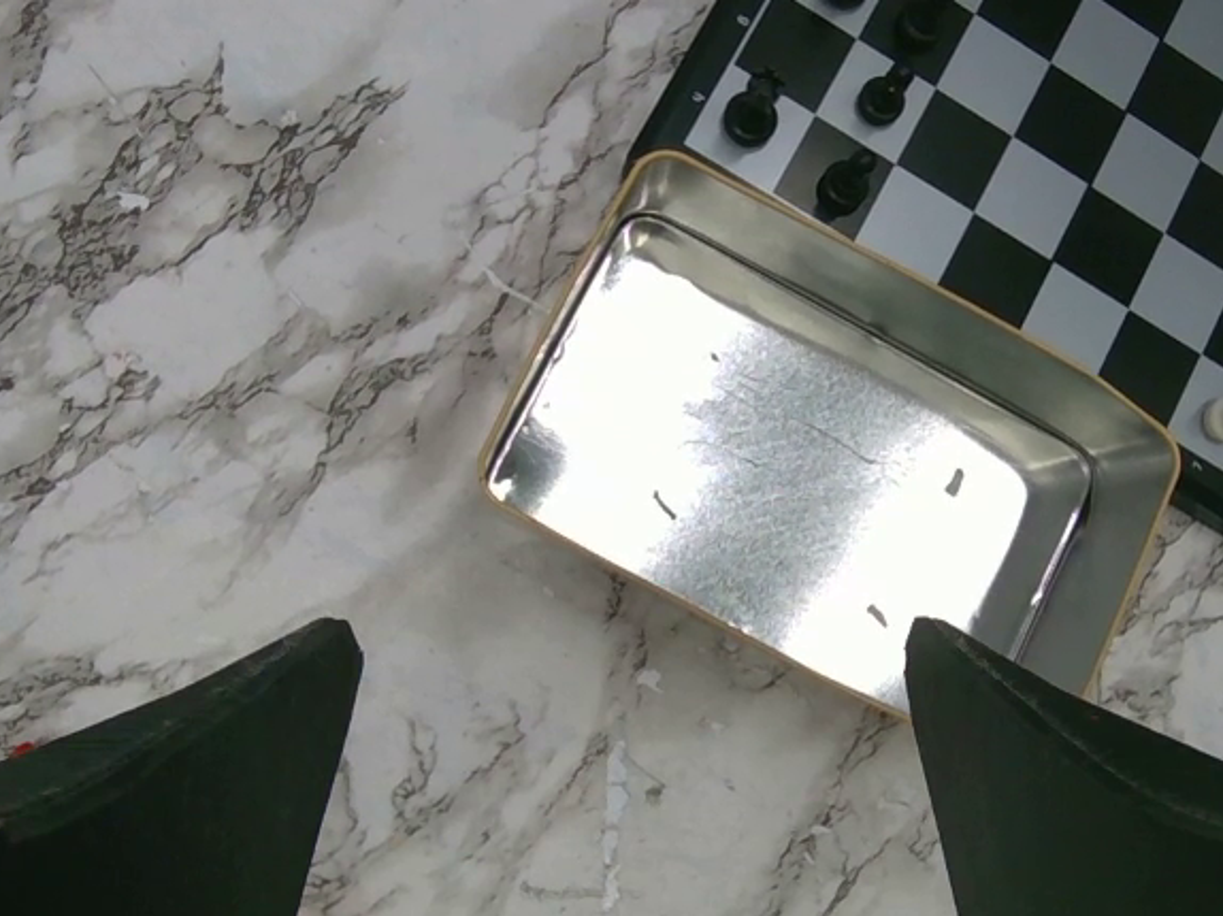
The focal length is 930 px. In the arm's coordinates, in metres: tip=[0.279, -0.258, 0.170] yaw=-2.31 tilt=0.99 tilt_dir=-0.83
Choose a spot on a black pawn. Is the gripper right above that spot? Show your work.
Black pawn: pixel (881, 96)
Spot straight below the gripper: (580, 635)
Offset right in the image ~ 0.097 m
Offset up in the image ~ 0.176 m
Image right, in the arm's axes = (cos(yaw), sin(yaw)) = (cos(-2.31), sin(-2.31)) = (-0.674, -0.739)
Image up, in the arm's axes = (-sin(yaw), cos(yaw)) = (0.739, -0.674)
Move = offset right * image right + offset up * image up = 0.097 * (-0.674, -0.739) + 0.176 * (0.739, -0.674) = (0.065, -0.190) m
Goal = tip + move = (0.279, -0.258) + (0.065, -0.190) = (0.344, -0.448) m
Distance to move = sqrt(0.065**2 + (-0.190)**2) = 0.201 m
Lined up (within 0.02 m)? 0.201 >= 0.02, so no
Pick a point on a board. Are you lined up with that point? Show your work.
Board: pixel (1106, 139)
Spot straight below the gripper: (580, 635)
Offset right in the image ~ 0.182 m
Offset up in the image ~ 0.171 m
Image right, in the arm's axes = (cos(yaw), sin(yaw)) = (cos(-2.31), sin(-2.31)) = (-0.674, -0.739)
Image up, in the arm's axes = (-sin(yaw), cos(yaw)) = (0.739, -0.674)
Move = offset right * image right + offset up * image up = 0.182 * (-0.674, -0.739) + 0.171 * (0.739, -0.674) = (0.004, -0.250) m
Goal = tip + move = (0.279, -0.258) + (0.004, -0.250) = (0.283, -0.508) m
Distance to move = sqrt(0.004**2 + (-0.250)**2) = 0.250 m
Lined up (within 0.02 m)? 0.250 >= 0.02, so no
